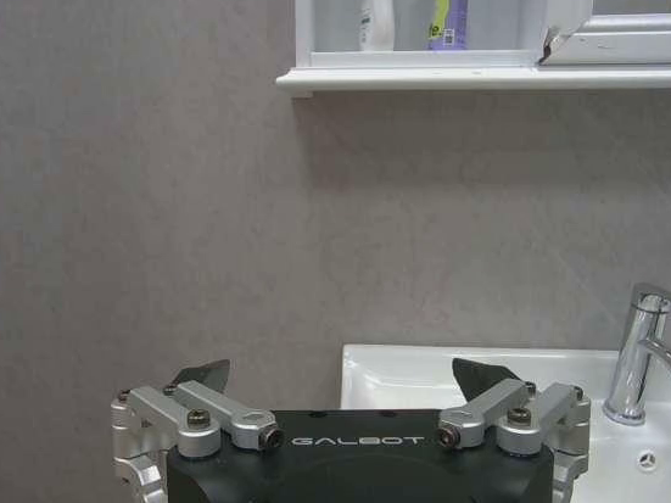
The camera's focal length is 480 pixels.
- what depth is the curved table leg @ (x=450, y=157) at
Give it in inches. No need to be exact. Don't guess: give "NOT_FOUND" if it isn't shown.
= NOT_FOUND
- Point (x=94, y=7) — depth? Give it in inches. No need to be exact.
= 26
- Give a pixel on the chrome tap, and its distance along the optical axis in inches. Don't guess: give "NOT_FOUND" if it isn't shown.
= (x=644, y=350), 25 inches
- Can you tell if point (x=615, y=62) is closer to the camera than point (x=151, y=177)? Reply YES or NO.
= YES
